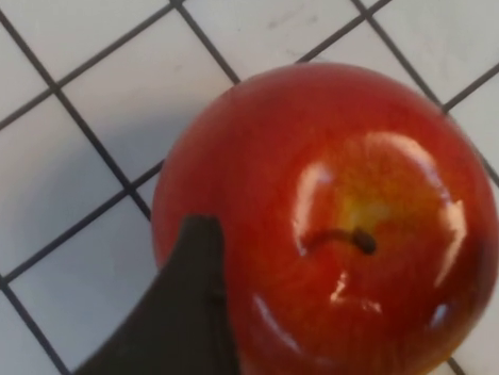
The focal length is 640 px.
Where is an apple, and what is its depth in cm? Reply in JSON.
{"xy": [349, 194], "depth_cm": 11.5}
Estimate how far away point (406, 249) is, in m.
0.11
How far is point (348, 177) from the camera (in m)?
0.12
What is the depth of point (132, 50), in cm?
20.7
